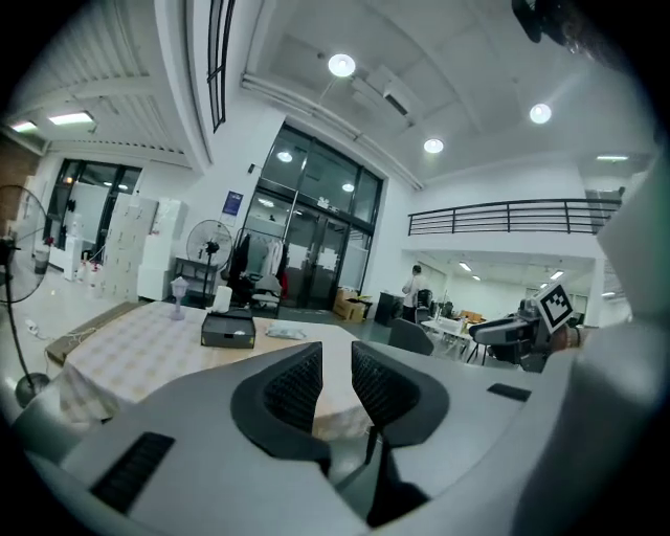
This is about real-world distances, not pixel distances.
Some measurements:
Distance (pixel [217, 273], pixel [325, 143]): 4.3 meters.
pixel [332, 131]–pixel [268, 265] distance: 3.9 meters.
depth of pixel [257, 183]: 2.9 meters.
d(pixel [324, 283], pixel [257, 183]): 2.9 meters.
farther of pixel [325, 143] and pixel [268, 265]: Pixel [325, 143].
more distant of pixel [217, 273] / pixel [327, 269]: Pixel [327, 269].
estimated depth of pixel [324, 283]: 4.3 meters.
